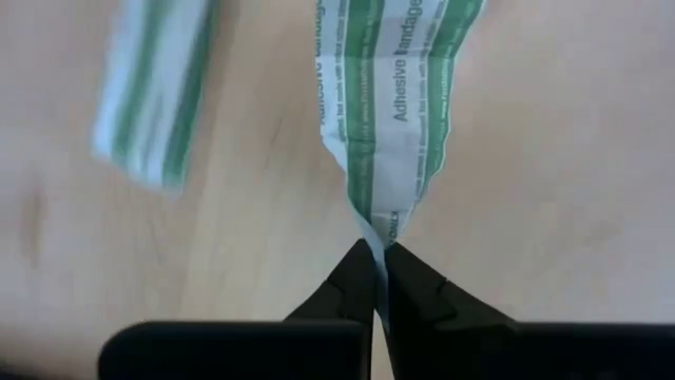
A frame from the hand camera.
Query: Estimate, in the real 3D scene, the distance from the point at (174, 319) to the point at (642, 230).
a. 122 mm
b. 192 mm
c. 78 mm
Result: b
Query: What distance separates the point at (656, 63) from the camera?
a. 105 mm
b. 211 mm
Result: a
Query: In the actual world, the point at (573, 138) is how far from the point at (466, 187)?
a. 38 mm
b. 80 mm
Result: a
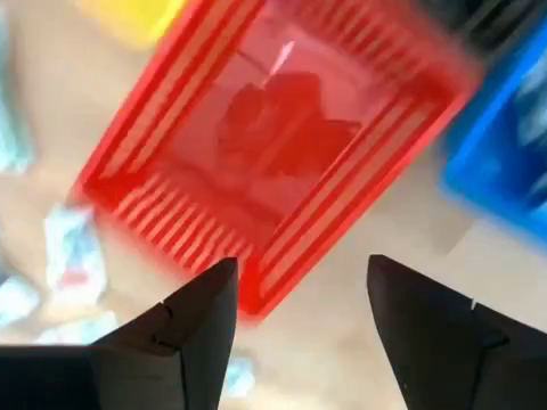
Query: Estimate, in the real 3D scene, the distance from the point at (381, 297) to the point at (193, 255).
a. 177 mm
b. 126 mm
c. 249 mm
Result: b
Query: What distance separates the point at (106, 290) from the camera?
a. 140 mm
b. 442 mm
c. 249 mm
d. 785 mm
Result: c
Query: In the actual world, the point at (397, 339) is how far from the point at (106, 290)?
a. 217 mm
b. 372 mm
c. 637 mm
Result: a
